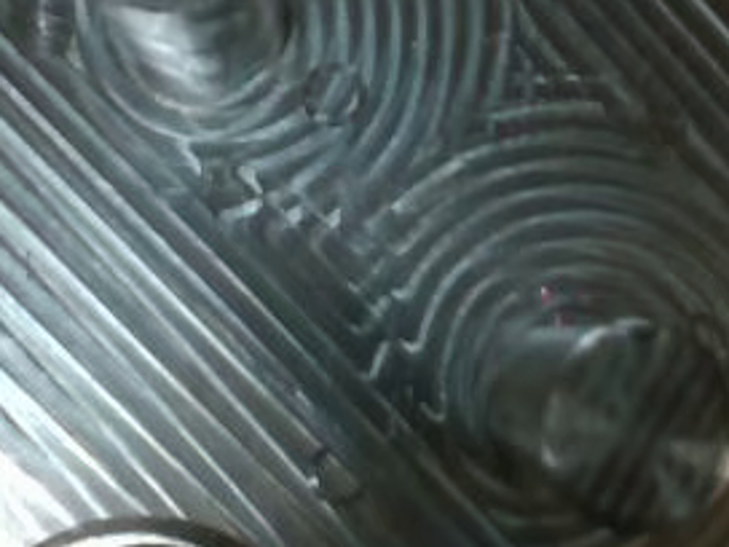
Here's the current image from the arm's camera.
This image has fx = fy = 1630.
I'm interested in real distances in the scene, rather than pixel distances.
how far between the point at (647, 17) and the point at (226, 68)
44mm

The point at (100, 215) — depth?
170mm

How far from the camera would you say the point at (633, 285) is?
170mm

closest to cam between the point at (706, 457) and the point at (226, 68)?
The point at (706, 457)

The point at (100, 347) is how far from the camera?
170mm

